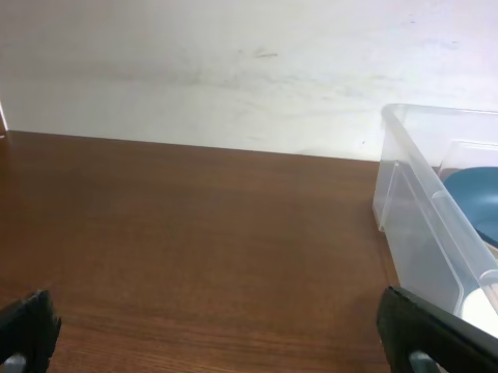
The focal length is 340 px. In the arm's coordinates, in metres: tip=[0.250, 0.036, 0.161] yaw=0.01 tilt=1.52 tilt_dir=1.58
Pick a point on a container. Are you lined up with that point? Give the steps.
Container: at (442, 141)
Spot straight below the gripper: below the picture
Offset right in the picture ≈ 0.283 m
Offset up in the picture ≈ 0.335 m
Picture right, in the arm's axes = (cos(yaw), sin(yaw)) = (cos(0.01), sin(0.01)) = (1.000, 0.010)
Picture up, in the arm's axes = (-sin(yaw), cos(yaw)) = (-0.010, 1.000)
Move = offset right × picture right + offset up × picture up = 0.283 × (1.000, 0.010) + 0.335 × (-0.010, 1.000) = (0.280, 0.338) m
Goal = tip + move = (0.250, 0.036) + (0.280, 0.338) = (0.530, 0.374) m
Length of the move = √(0.280² + 0.338²) = 0.439 m
Lined up (within 0.02 m)? 0.439 ≥ 0.02, so no
